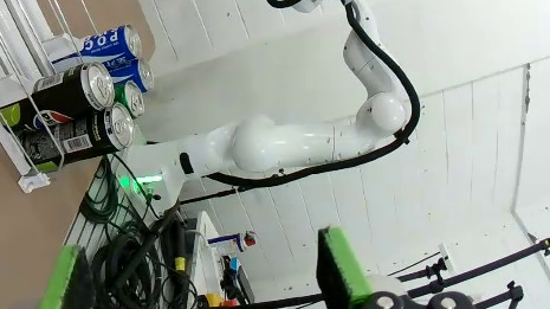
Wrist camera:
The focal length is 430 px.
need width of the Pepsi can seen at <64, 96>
Roughly 5.4cm.
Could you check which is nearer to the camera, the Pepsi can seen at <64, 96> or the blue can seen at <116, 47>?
The nearer one is the Pepsi can.
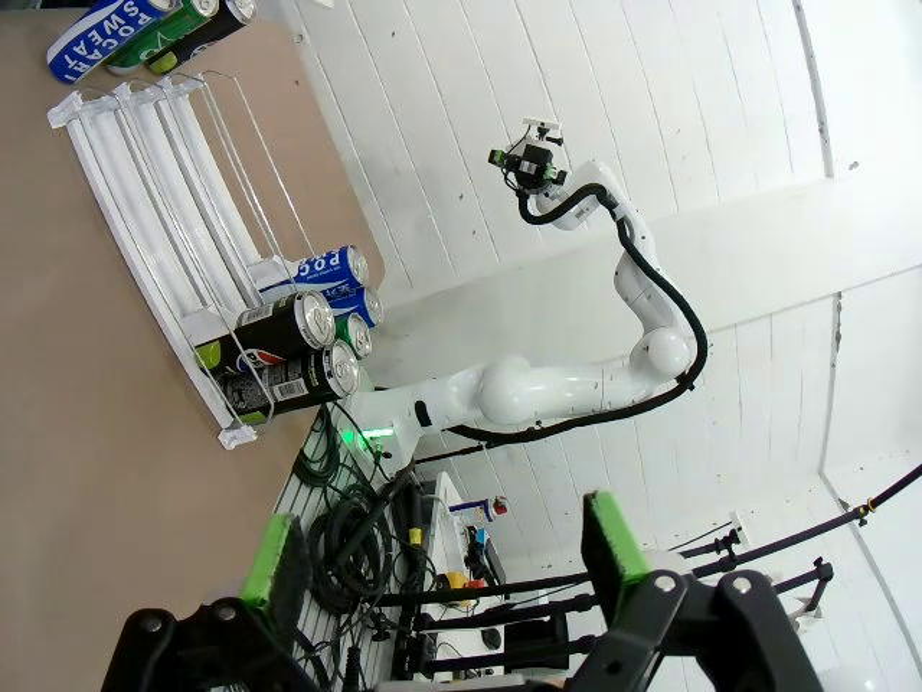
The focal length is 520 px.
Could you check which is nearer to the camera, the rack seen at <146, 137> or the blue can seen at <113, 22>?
The nearer one is the blue can.
